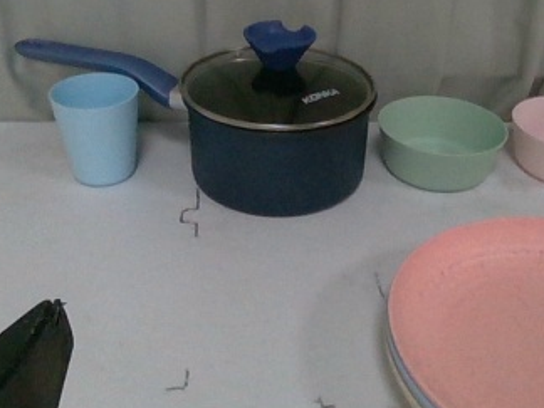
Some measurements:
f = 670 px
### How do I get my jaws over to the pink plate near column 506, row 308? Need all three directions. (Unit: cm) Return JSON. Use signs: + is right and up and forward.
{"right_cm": 15.5, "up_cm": -24.5, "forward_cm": 27.1}

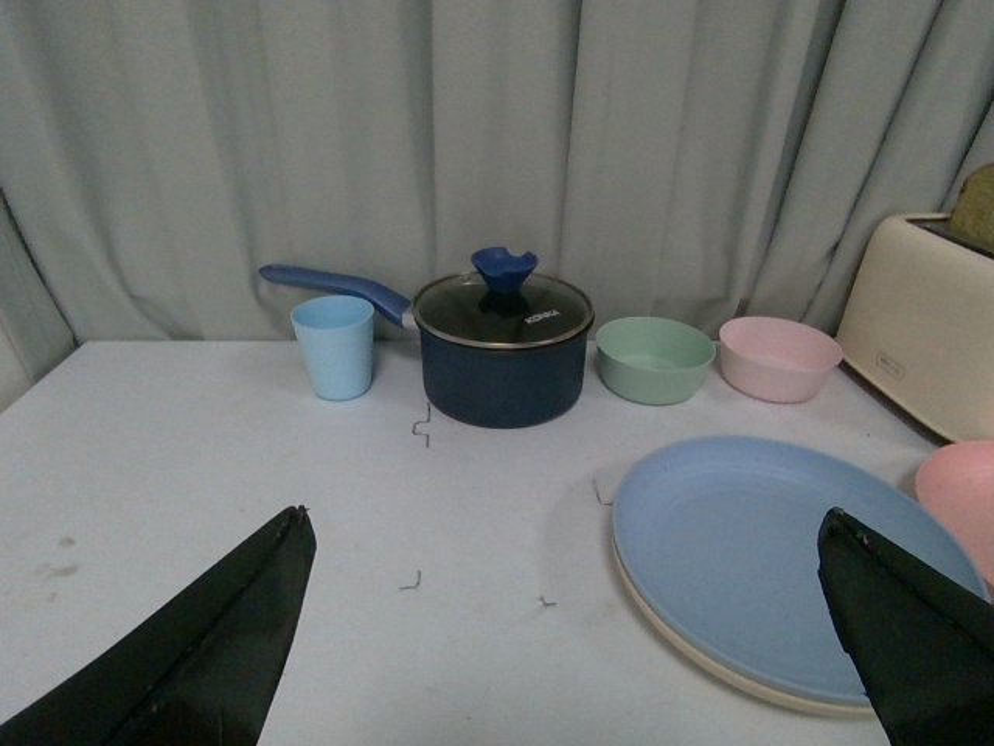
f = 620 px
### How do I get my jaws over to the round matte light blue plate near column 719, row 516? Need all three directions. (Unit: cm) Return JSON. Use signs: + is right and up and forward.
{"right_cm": 15.6, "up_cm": -24.5, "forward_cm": 26.8}

